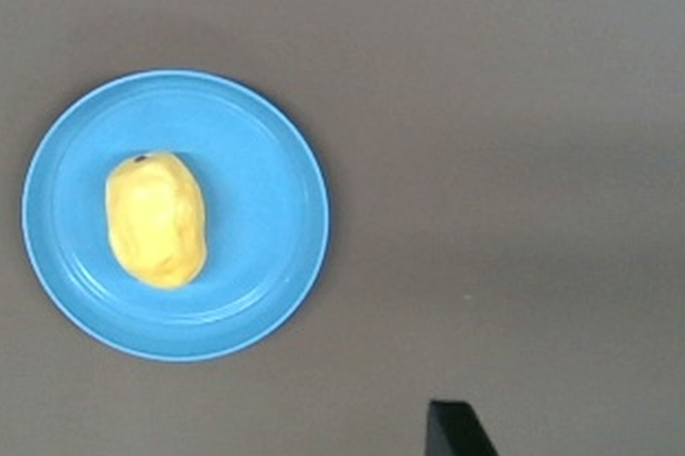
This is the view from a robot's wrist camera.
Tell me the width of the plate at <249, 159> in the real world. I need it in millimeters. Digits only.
200
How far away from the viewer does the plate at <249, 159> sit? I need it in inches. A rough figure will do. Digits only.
22
